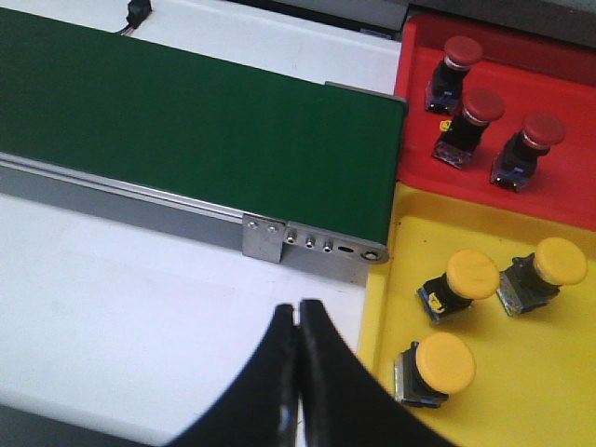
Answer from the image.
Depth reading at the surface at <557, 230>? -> Around 41.5 centimeters.
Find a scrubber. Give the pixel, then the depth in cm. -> I can't spot any scrubber.
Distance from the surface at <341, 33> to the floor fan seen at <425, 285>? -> The camera can't see the floor fan from here.
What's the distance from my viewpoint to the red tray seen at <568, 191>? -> 46.6 centimeters, roughly.
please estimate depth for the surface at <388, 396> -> 7.4 centimeters.
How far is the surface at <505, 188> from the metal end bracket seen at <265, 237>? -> 25.4 centimeters or so.
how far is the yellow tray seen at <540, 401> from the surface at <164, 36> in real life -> It's about 51.7 centimeters.
